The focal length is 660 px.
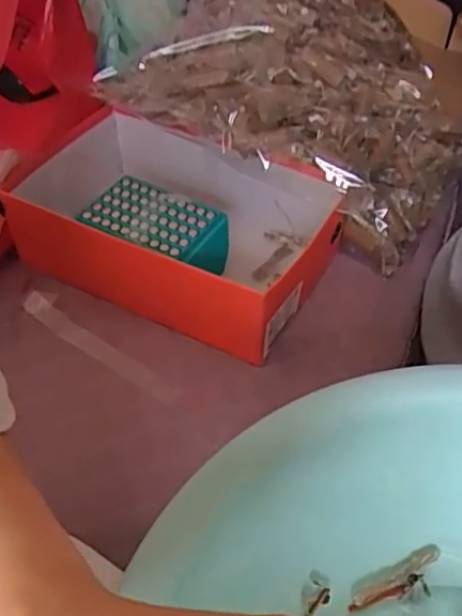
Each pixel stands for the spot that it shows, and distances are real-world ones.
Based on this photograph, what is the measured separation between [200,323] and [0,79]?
323mm

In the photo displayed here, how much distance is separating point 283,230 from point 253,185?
73 millimetres

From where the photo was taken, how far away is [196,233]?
0.637 metres

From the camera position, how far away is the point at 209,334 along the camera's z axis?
622 mm

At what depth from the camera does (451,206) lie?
0.798m

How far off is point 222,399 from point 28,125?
360 millimetres

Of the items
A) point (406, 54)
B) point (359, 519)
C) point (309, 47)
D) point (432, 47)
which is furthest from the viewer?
point (432, 47)

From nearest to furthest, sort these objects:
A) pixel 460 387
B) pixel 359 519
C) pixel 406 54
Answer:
pixel 460 387, pixel 359 519, pixel 406 54

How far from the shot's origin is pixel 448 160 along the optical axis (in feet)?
2.601

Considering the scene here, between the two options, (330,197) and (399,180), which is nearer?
(330,197)

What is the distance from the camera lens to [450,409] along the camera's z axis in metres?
0.364

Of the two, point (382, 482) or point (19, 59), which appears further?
point (19, 59)

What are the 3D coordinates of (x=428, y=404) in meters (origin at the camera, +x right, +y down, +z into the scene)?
(0.110, 0.054, 0.362)

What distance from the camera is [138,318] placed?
0.653 metres

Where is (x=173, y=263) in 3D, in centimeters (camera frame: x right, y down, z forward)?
(-5.0, -3.8, 57.3)

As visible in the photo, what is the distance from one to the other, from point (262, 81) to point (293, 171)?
0.116 meters

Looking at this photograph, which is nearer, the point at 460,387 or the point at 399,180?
the point at 460,387

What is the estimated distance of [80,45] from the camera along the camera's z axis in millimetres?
741

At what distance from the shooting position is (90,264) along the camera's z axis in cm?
64.1

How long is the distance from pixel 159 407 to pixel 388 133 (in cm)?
39.1

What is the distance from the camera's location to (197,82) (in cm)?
69.6

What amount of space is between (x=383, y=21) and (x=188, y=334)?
0.560m

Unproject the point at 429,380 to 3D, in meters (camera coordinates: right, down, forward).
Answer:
(0.110, 0.040, 0.361)
